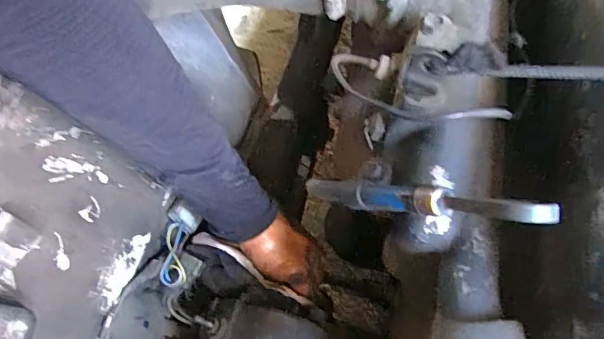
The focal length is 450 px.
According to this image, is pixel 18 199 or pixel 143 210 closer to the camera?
pixel 18 199

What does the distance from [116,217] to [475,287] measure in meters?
0.289

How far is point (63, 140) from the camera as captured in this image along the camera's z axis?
1.176 feet

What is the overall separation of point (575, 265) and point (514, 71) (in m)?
0.087

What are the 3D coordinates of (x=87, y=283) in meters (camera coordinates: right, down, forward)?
(-0.169, 0.090, 0.351)

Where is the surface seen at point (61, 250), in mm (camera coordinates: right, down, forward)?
(-186, 63, 345)

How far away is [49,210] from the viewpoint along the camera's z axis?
34.4 centimetres

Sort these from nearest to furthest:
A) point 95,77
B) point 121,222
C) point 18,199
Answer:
point 95,77 < point 18,199 < point 121,222

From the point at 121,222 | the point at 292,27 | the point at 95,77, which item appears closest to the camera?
the point at 95,77

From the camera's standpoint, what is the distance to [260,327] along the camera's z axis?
374mm

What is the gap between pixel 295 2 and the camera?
33.0cm

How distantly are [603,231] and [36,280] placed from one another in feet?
1.174

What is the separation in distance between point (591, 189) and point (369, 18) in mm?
198

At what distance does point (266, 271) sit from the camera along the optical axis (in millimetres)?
384

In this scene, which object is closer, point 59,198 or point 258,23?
point 59,198

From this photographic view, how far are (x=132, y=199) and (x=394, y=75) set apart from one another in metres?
0.242

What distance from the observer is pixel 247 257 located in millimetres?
388

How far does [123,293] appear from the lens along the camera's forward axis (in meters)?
0.364

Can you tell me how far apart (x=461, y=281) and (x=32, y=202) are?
0.309 m

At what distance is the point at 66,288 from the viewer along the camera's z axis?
1.122 feet

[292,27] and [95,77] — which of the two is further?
[292,27]

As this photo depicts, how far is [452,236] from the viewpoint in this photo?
8.90 inches

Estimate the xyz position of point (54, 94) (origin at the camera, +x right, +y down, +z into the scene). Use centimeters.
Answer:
(-15.7, -4.7, 28.2)
